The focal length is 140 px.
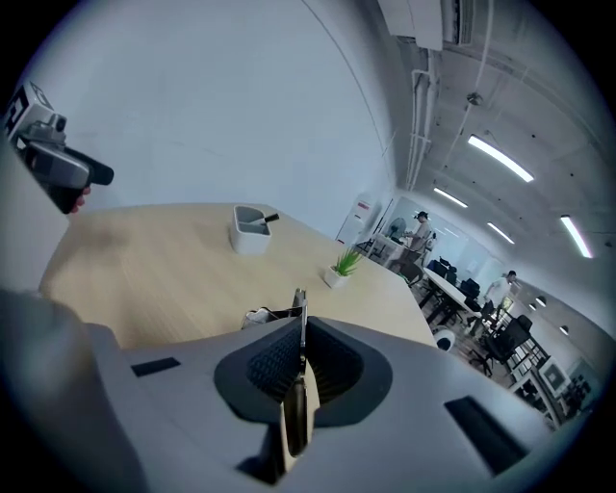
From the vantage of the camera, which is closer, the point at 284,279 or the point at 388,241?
the point at 284,279

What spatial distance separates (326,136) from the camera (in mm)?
1095

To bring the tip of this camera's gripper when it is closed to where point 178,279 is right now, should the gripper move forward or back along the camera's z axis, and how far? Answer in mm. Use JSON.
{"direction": "forward", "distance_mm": 95}

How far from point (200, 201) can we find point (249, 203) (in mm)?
284

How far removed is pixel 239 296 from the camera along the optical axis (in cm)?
23.9

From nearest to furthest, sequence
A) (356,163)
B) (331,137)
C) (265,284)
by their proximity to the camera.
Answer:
(265,284) → (331,137) → (356,163)

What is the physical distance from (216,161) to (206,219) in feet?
1.33

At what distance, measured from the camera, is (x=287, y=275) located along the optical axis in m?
0.35

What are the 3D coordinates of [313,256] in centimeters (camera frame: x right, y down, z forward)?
(2.3, 4.0, 51.8)

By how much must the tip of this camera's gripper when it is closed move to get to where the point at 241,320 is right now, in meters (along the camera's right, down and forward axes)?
(-0.095, 0.063, 0.094)

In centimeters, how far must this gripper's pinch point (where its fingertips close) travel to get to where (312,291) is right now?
24.2

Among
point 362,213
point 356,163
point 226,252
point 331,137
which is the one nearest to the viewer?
point 226,252

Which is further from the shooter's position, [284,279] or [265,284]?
[284,279]

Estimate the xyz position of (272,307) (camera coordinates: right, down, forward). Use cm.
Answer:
(-6.2, 11.4, 25.0)

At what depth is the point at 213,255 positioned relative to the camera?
0.984ft

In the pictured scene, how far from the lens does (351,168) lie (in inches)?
68.32

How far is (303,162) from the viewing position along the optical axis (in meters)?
1.08

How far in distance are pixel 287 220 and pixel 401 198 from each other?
490.3 cm

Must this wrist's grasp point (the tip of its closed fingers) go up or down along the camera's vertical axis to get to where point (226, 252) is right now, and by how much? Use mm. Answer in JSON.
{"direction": "up", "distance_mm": 35}

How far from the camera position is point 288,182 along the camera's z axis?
1082 mm

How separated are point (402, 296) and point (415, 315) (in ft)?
0.38

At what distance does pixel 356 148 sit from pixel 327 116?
0.75 meters

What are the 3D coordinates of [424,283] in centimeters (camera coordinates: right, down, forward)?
(334.4, 108.3, 338.5)

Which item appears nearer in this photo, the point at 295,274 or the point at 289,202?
the point at 295,274

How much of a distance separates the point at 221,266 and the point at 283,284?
141mm

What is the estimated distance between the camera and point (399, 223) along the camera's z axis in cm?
393.9

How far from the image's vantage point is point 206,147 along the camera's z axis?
1.770ft
